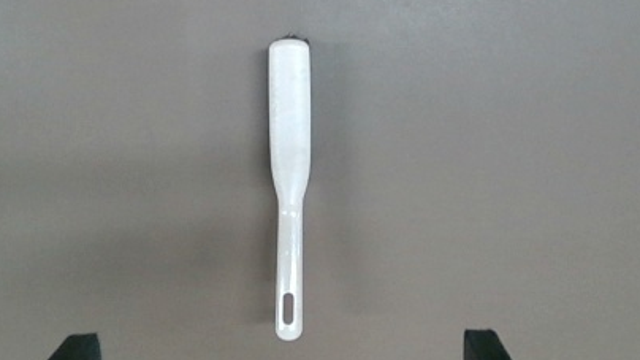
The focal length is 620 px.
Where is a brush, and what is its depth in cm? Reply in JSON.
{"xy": [285, 165], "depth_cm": 58.7}
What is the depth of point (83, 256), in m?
0.637
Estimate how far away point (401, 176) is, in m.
0.635
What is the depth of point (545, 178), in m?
0.638
